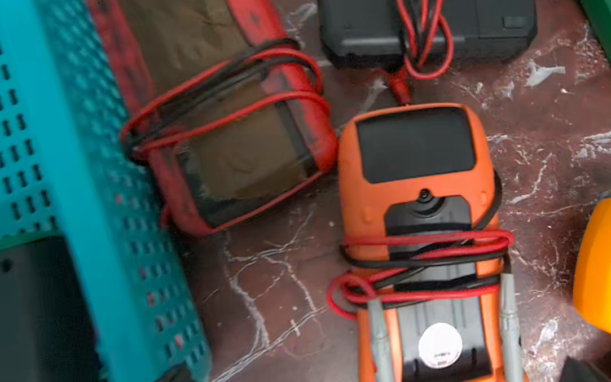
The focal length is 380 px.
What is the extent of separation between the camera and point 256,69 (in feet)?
0.62

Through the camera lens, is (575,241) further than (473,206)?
Yes

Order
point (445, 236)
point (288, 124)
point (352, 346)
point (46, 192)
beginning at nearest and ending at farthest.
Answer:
point (445, 236) → point (288, 124) → point (352, 346) → point (46, 192)

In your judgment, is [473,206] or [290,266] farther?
[290,266]

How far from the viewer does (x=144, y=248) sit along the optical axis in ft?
0.62

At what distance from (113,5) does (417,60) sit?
0.511 ft

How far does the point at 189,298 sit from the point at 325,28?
0.505 ft

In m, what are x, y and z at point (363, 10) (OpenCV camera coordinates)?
(0.030, -0.086, 0.184)

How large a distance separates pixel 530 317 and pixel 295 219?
14.7cm

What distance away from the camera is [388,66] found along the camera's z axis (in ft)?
0.66

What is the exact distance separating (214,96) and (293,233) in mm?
84

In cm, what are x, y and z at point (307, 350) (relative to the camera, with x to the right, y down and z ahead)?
(0.4, 8.5, 22.7)

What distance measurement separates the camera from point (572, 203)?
199mm

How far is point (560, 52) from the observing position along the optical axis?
0.20 metres

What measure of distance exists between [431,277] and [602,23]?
0.555ft

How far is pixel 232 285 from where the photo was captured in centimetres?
23.5

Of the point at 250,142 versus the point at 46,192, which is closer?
the point at 250,142

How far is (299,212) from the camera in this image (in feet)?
0.75

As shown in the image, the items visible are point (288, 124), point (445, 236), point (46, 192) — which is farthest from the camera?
point (46, 192)

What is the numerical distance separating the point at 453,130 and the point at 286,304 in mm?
132

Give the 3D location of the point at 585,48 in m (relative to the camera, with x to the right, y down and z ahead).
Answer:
(0.170, -0.081, 0.198)

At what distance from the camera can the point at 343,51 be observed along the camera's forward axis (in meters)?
0.19

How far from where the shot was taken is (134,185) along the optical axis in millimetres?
203
